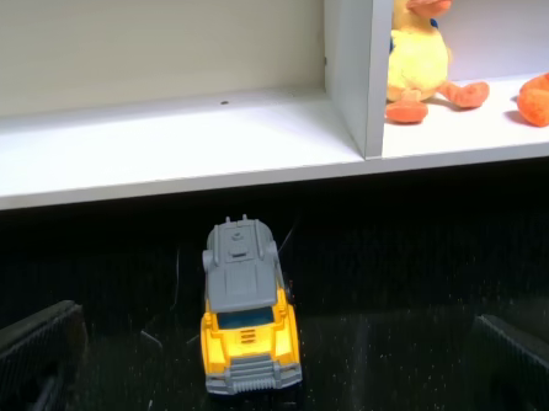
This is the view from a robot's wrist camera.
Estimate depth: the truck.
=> about 22.9cm
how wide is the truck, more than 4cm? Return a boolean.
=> true
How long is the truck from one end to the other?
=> about 11.0cm
